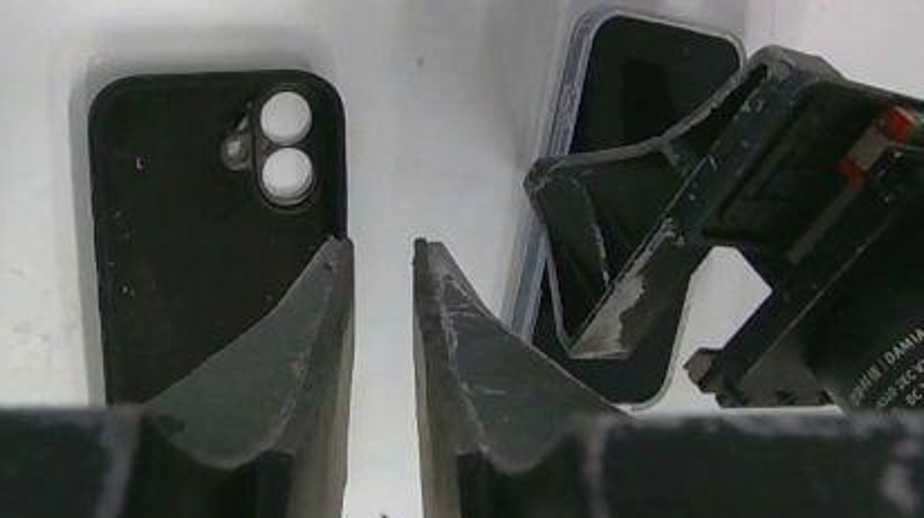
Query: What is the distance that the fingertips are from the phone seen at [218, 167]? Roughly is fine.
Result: approx. 13 cm
